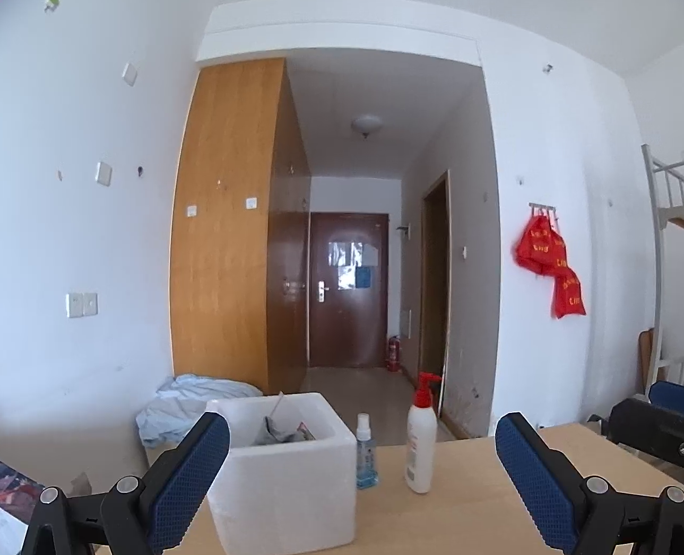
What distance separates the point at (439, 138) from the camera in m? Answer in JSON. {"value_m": 2.67}
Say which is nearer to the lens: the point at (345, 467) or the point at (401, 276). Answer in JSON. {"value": "point at (345, 467)"}
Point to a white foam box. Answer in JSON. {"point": [288, 487]}
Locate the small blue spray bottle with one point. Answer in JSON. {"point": [366, 458]}
